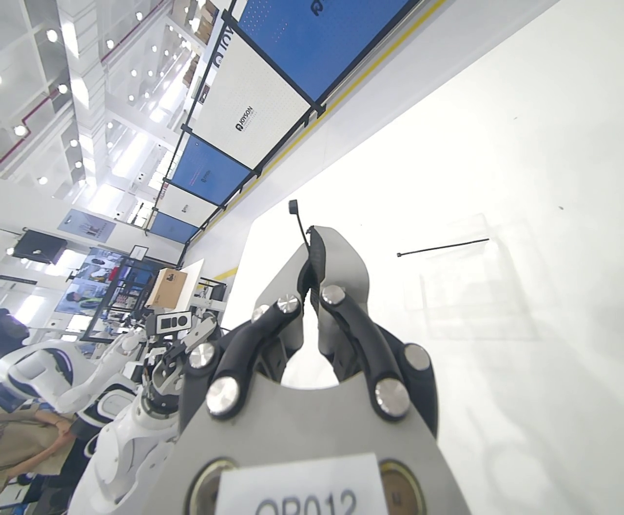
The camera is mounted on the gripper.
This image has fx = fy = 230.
distant one of the surface at <511, 387>, the surface at <359, 70>:
The surface at <359, 70>.
the surface at <118, 43>/the surface at <552, 347> closer to camera:
The surface at <552, 347>.
the surface at <258, 132> distance from viewpoint:
2.67 metres.
direct distance the surface at <118, 43>–the surface at <511, 387>:
6.69 metres.
Euclidean distance the surface at <359, 70> to the surface at <204, 86>:
1.61 metres.
the surface at <204, 86> depth from viewpoint:
2.29 metres.
